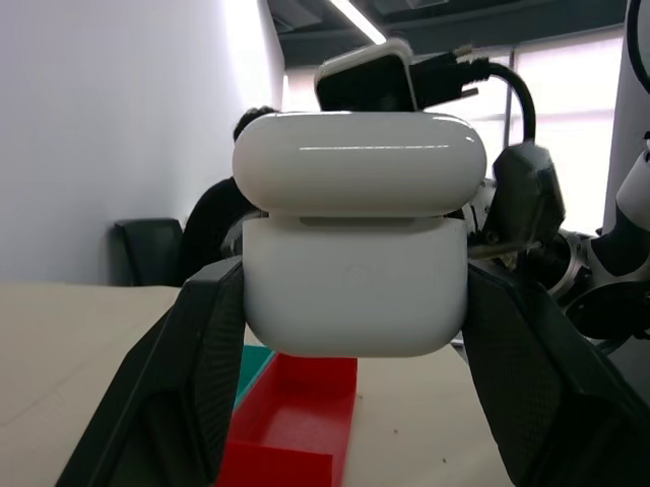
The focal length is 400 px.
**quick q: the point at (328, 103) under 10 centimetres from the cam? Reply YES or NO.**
NO

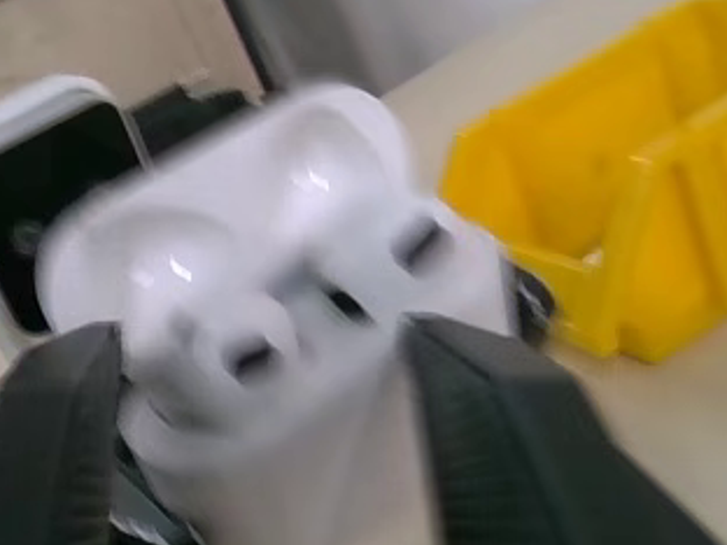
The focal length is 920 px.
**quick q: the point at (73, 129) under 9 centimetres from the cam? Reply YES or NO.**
NO

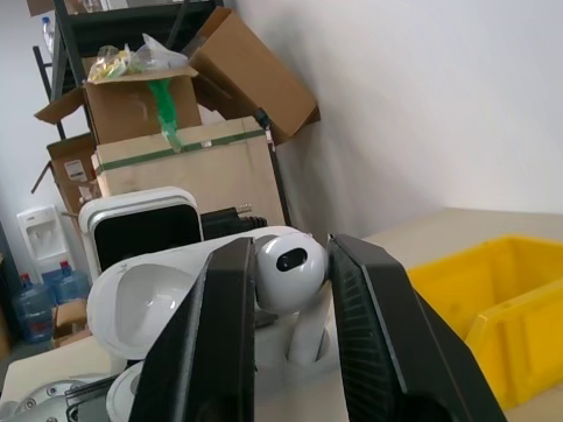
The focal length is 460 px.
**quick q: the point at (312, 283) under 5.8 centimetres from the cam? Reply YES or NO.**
NO

